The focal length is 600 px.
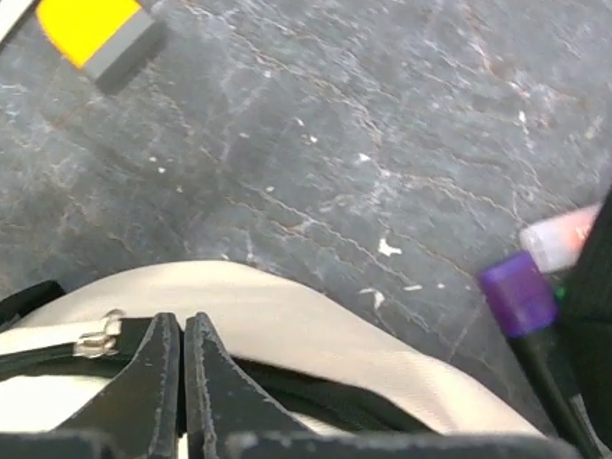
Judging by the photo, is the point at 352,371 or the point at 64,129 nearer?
the point at 352,371

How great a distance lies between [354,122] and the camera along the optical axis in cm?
31.2

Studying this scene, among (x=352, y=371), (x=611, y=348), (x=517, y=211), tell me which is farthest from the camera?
(x=517, y=211)

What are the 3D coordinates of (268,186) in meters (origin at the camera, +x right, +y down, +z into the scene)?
(-0.020, -0.021, 0.304)

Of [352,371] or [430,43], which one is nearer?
[352,371]

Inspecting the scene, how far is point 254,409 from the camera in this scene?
0.09 metres

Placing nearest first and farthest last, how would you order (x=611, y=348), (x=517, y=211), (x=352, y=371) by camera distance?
(x=352, y=371) → (x=611, y=348) → (x=517, y=211)

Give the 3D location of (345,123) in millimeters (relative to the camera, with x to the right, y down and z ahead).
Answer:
(18, -52, 311)

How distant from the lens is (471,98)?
0.32 metres

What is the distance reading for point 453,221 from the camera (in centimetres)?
31.1

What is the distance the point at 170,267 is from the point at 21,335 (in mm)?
117

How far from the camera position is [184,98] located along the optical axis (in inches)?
12.01

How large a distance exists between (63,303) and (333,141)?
154 millimetres

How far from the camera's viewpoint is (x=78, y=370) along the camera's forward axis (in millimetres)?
171

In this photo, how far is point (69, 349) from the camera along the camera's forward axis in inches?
6.64

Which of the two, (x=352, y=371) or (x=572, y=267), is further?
(x=572, y=267)

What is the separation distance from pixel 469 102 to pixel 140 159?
165 mm

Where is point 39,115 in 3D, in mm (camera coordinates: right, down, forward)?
(-138, -60, 297)

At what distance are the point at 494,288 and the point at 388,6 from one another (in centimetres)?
14.8

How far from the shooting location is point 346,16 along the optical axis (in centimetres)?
31.8

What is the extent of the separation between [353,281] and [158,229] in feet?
0.33

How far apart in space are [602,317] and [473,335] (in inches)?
2.09

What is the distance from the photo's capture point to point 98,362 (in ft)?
0.56
